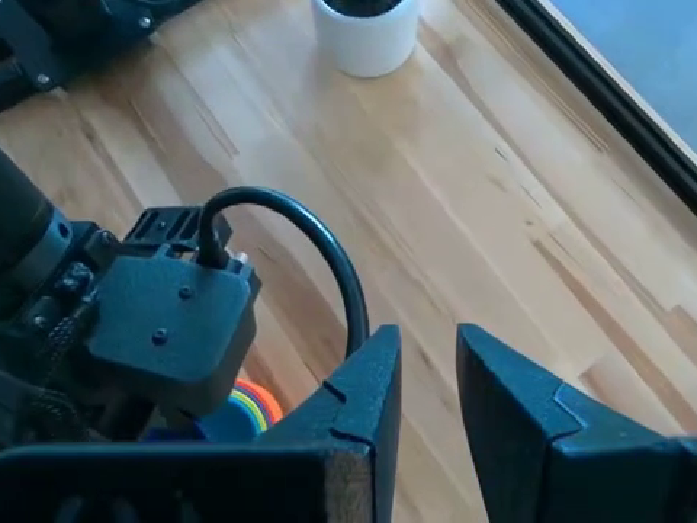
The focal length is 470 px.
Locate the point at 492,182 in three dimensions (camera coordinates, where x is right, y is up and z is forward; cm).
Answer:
(13.5, 7.4, 42.7)

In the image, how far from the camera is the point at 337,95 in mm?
463

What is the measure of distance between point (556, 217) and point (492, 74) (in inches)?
6.22

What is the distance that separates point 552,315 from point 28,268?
36.4 centimetres

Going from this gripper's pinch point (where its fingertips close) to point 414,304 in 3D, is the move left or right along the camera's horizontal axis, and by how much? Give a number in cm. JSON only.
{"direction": "right", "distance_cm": 3.8}

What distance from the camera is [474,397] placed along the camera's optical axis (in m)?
0.088

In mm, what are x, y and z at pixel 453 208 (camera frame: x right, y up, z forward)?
(97, 48, 424)

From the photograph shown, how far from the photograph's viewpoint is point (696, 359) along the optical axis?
1.216 ft

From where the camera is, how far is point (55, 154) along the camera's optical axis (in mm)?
471

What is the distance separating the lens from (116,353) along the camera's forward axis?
183 millimetres

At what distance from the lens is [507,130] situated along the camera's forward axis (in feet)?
1.440

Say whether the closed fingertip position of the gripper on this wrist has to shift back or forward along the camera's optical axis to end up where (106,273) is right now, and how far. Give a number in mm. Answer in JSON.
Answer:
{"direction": "forward", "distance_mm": 93}

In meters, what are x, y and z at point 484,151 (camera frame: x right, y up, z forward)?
(0.129, 0.104, 0.435)

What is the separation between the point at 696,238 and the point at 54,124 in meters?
0.615

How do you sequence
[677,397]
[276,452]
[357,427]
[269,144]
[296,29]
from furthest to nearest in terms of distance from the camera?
[296,29] → [269,144] → [677,397] → [357,427] → [276,452]

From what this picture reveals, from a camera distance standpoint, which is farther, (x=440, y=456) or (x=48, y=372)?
(x=440, y=456)

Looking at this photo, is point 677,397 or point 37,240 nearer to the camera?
point 37,240

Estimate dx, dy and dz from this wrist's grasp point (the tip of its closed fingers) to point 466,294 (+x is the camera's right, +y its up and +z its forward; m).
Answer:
(0.084, -0.009, 0.295)

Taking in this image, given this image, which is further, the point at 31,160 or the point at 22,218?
the point at 31,160

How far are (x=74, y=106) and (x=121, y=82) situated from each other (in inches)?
1.97

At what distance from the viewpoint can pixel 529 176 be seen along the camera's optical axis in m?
0.425

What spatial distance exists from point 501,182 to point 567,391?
38.5cm

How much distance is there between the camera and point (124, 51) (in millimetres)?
492

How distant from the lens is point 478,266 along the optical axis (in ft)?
1.339

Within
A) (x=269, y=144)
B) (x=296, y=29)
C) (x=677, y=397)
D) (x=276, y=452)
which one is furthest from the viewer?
(x=296, y=29)

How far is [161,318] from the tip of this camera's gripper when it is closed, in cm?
12.3

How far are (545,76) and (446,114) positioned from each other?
10.9cm
